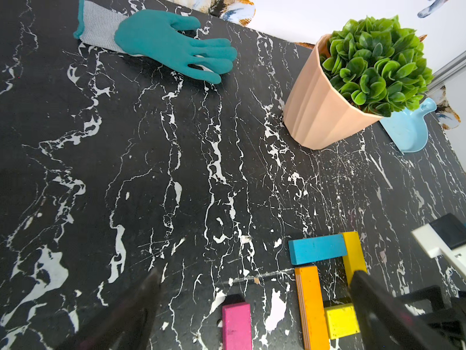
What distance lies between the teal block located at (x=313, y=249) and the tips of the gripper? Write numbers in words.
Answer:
twenty centimetres
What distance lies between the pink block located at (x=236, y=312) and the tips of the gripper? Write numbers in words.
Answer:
fifteen centimetres
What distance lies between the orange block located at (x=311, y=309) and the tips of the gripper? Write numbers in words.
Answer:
twenty centimetres
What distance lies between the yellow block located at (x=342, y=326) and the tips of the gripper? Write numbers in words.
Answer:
twenty-three centimetres
